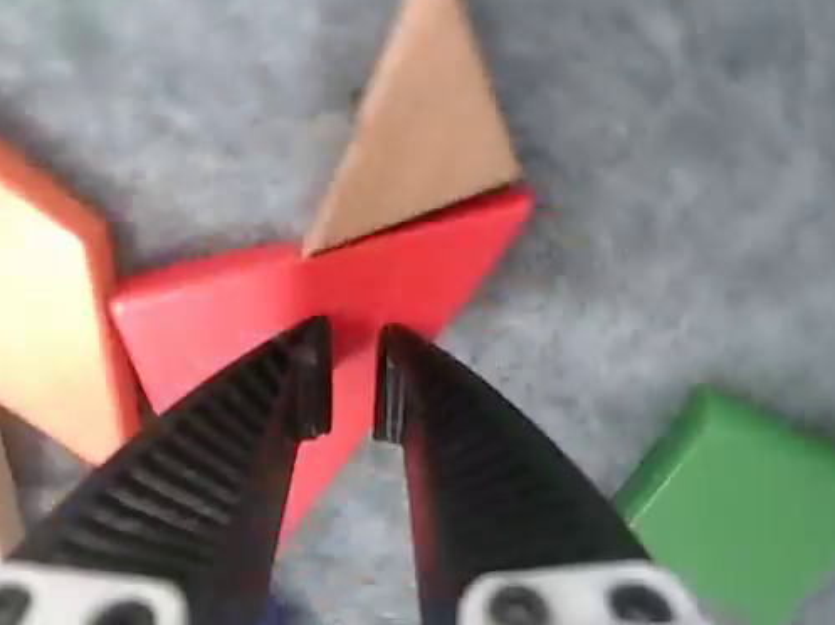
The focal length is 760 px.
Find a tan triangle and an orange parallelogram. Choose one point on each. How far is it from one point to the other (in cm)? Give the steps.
Tan triangle: pixel (417, 128), depth ≈ 10.6 cm
Orange parallelogram: pixel (7, 274), depth ≈ 11.6 cm
Offset in the image plane ≈ 6.5 cm
Depth offset = 11.6 − 10.6 = 1.0 cm
Straight-line distance = √(offset in the image plane² + depth offset²) = √(6.5² + 1.0²) = 6.6 cm
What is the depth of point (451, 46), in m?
0.100
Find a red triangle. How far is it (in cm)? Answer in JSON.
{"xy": [409, 262], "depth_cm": 11.7}
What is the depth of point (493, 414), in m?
0.102
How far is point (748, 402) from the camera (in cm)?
13.1
